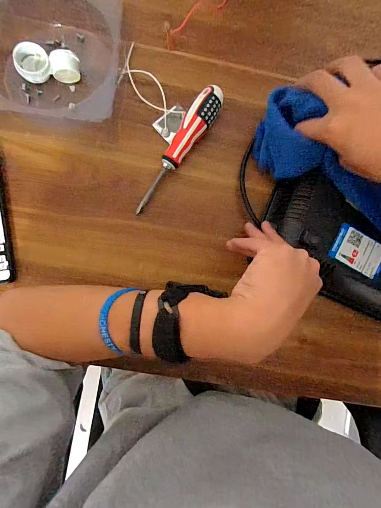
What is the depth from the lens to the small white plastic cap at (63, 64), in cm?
35.2
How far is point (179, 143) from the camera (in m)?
0.337
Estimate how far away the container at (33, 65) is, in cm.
35.3
